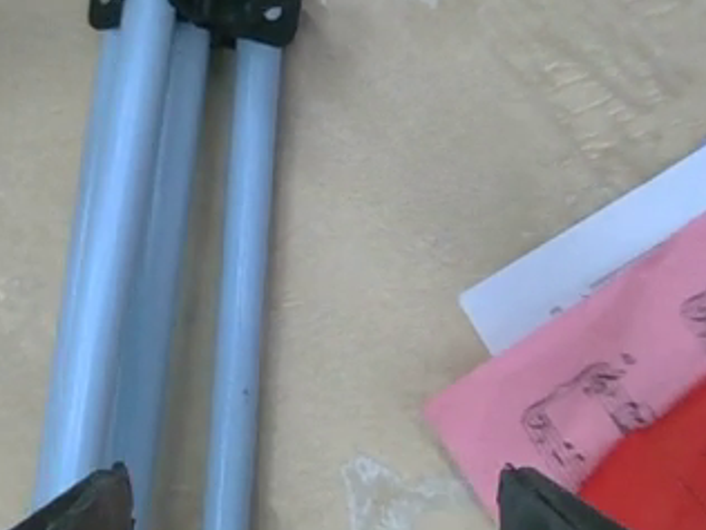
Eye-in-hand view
So how much further back is the spot at pixel (161,426) than the folded light-blue tripod legs seen at (137,242), then? Use a full sentence.
The depth gap between the folded light-blue tripod legs seen at (137,242) and the farther spot at pixel (161,426) is 4.2 cm.

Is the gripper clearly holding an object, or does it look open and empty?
The gripper looks open and empty, with its two dark fingertips apart at the bottom of the view.

Depth reading at the spot at pixel (34,126)? Use a full sentence.
Along the camera's viewing axis, the spot at pixel (34,126) is 30.1 cm out.

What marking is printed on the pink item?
It has dark drawings of music notes on it.

What depth would a depth sensor at the camera report for the white sheet seen at (615,253)? Use a full sentence.
The scene depth at the white sheet seen at (615,253) is 27.4 cm.

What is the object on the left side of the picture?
Long light-blue tubes joined by a black bracket

